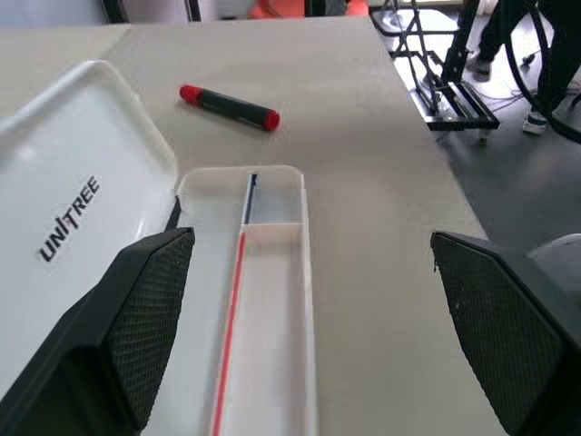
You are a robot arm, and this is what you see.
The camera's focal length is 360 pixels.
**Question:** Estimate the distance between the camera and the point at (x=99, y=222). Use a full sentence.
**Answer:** The point at (x=99, y=222) lies at roughly 181 millimetres from the camera.

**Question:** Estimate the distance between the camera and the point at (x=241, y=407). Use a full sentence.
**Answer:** The point at (x=241, y=407) lies at roughly 151 millimetres from the camera.

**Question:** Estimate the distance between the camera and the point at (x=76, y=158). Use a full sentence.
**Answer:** The point at (x=76, y=158) lies at roughly 176 millimetres from the camera.

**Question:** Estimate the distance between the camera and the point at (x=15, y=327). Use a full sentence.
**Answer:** The point at (x=15, y=327) lies at roughly 129 millimetres from the camera.

